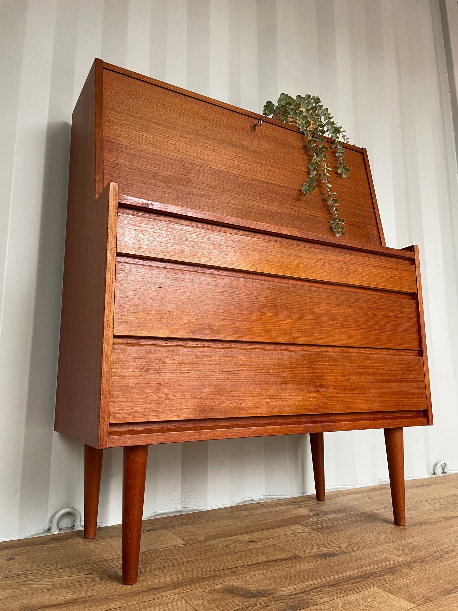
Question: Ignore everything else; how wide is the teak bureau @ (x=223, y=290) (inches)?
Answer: approx. 38 inches

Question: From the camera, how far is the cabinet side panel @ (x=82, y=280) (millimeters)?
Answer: approx. 1431 millimeters

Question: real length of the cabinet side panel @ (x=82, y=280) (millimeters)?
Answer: approx. 896 millimeters

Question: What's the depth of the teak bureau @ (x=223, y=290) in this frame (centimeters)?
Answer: approx. 137 centimeters

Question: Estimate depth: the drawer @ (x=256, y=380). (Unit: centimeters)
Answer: approx. 138 centimeters

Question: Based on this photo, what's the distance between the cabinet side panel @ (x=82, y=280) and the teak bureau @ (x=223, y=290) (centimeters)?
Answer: approx. 34 centimeters

